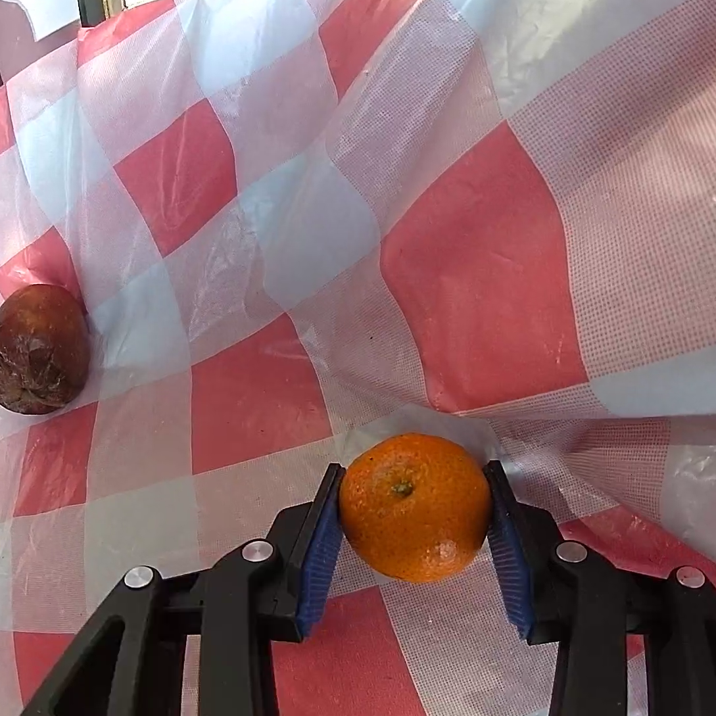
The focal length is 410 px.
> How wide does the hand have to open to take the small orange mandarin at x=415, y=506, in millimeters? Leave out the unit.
40
